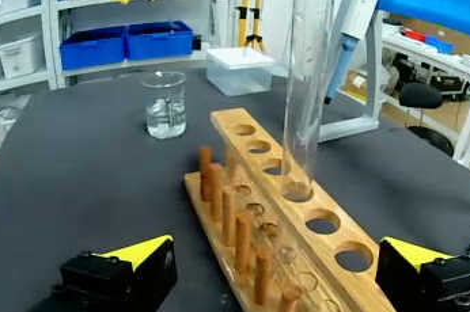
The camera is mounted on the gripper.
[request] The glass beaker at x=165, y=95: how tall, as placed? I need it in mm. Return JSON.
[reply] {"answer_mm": 81}
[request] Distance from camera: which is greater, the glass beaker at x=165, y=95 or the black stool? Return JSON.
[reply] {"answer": "black stool"}
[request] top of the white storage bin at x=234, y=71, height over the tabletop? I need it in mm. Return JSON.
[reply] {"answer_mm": 68}
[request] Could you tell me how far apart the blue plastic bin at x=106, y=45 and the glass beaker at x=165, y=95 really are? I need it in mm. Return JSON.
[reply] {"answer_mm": 1404}
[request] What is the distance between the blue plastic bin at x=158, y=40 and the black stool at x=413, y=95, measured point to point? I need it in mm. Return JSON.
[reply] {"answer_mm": 1489}
